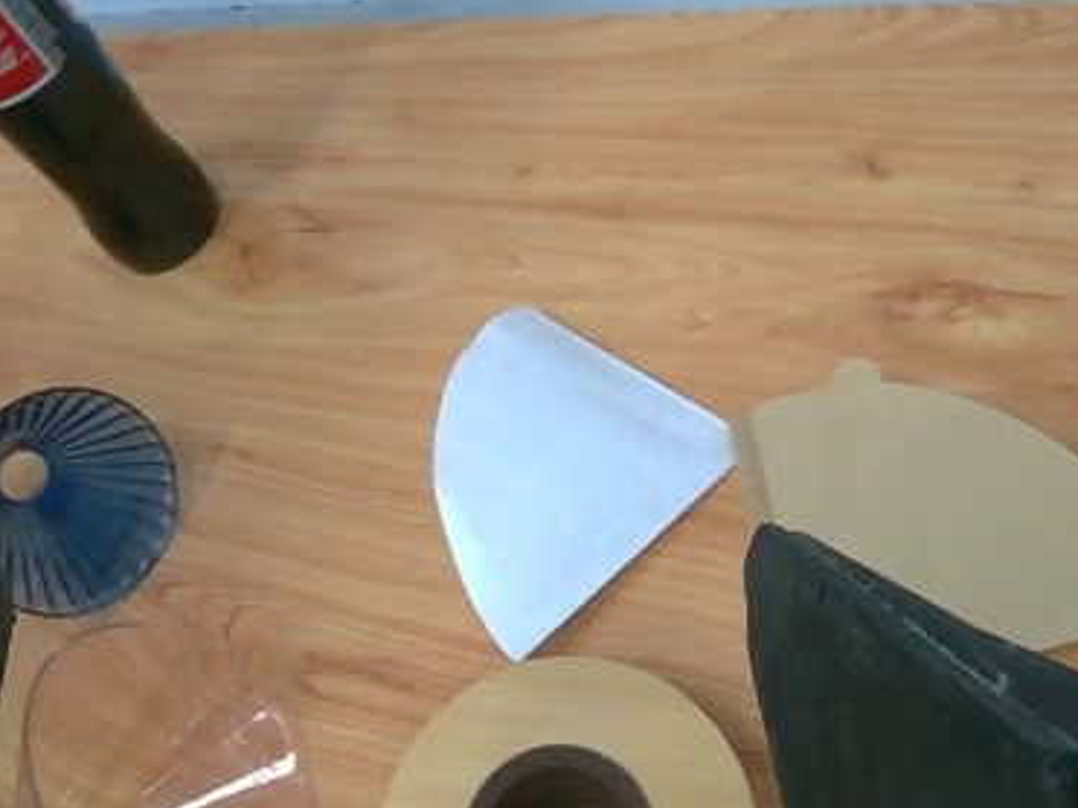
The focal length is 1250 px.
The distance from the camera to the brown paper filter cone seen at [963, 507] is 39.2 cm.
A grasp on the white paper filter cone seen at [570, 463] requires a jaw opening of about 10.2 cm.
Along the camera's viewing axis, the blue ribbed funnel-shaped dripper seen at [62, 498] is 52.9 cm out.
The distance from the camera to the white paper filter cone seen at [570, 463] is 46.4 cm.
